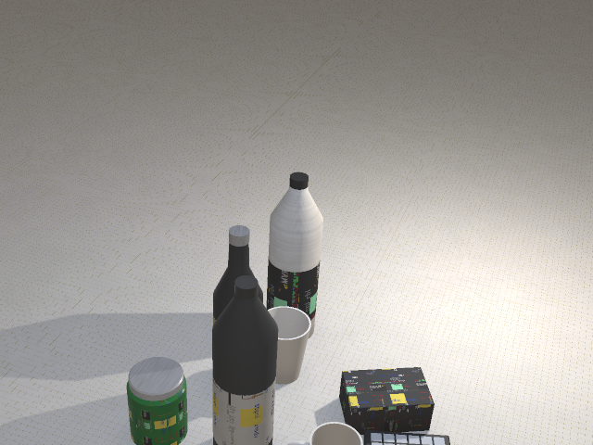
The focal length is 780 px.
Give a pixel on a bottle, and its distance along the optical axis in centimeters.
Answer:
(244, 369), 101.4 centimeters

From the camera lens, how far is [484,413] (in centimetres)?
124.8

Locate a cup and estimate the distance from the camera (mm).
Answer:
(290, 348), 1225 mm

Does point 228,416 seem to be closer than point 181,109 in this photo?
Yes

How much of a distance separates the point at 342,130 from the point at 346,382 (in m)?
1.04

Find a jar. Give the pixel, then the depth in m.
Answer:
(157, 402), 1.091 m

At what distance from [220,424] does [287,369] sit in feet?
0.66

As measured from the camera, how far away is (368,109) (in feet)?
7.36

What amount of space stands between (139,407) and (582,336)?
0.82m

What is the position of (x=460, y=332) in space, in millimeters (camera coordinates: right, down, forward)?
(300, 200, 1416)

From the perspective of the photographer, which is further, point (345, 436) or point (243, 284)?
point (345, 436)

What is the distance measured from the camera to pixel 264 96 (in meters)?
2.28

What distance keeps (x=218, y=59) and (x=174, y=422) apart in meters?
1.62

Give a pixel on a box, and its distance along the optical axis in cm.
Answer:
(386, 400), 118.0 cm

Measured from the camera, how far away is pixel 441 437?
3.876 ft

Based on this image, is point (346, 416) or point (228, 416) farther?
point (346, 416)

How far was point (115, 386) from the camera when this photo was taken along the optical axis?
4.120ft

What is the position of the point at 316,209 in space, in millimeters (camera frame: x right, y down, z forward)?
(32, -20, 1261)

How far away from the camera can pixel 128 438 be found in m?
1.17

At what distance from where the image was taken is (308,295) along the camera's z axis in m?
1.32

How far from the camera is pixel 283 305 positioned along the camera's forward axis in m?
1.32
